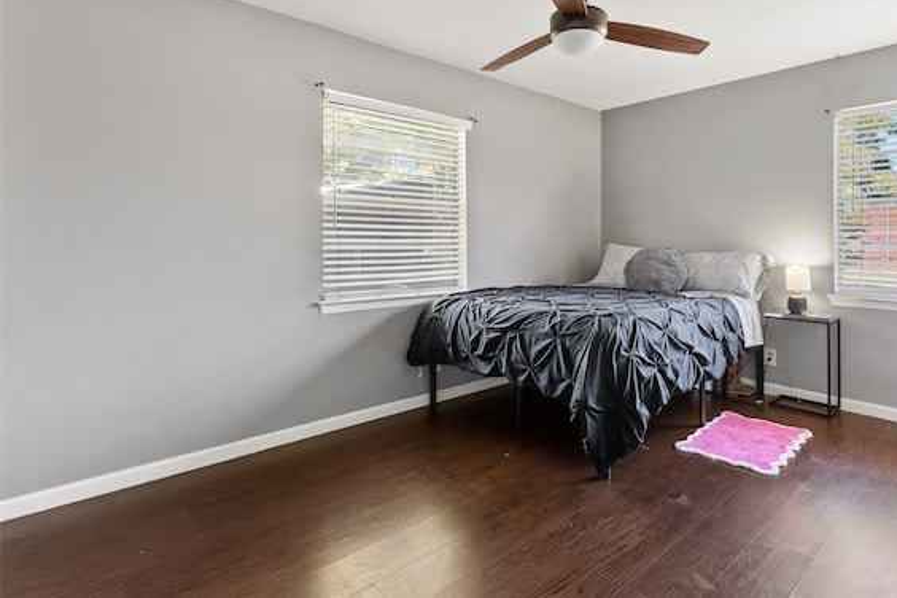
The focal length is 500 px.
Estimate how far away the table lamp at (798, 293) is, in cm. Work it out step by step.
Opposite edges: (798, 264), (798, 315)
Real span ~ 35.5 cm
Span in the image = 315 - 264 = 51 px
Depth = focal length * real span / span in the image = 500 * 35.5 / 51 = 348.0 cm
